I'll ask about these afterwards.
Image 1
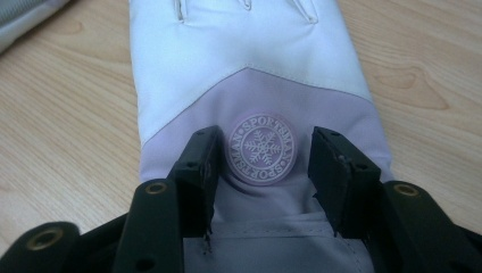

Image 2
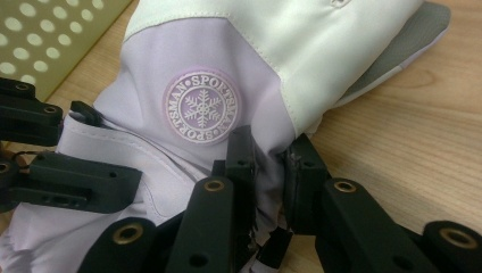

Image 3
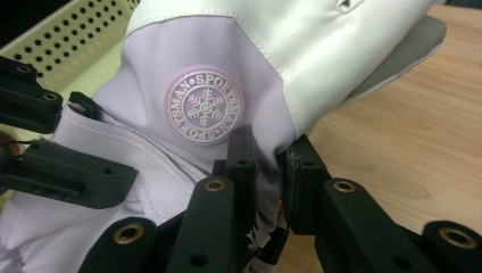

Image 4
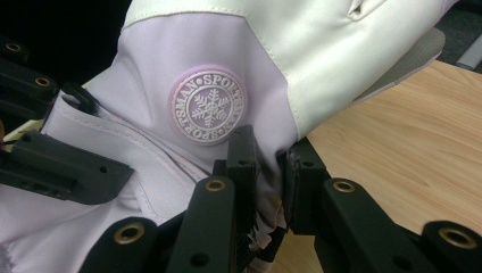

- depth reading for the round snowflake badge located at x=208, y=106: 89 mm
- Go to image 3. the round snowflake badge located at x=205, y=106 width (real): 26 mm
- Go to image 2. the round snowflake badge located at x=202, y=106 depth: 89 mm
